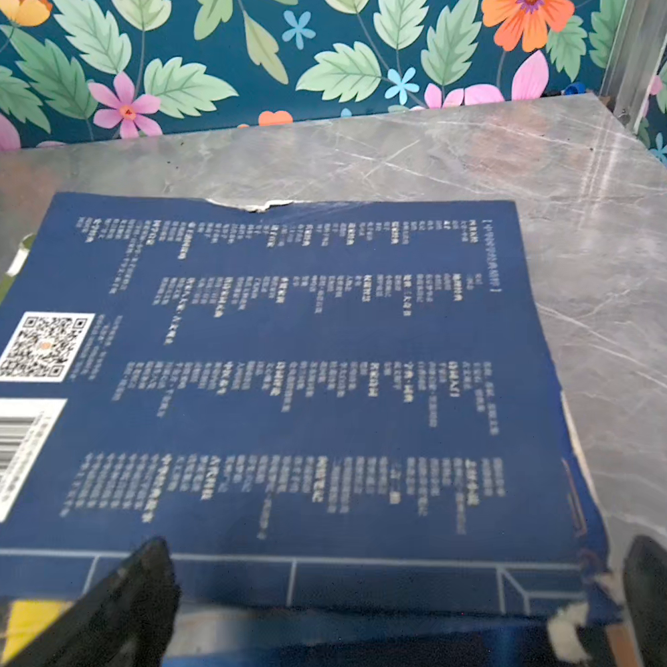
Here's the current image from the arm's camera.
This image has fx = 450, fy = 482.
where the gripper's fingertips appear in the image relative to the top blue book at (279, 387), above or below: below
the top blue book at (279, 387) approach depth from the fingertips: 2.0 inches
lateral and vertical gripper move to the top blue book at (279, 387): 1.3 inches left; 0.2 inches up
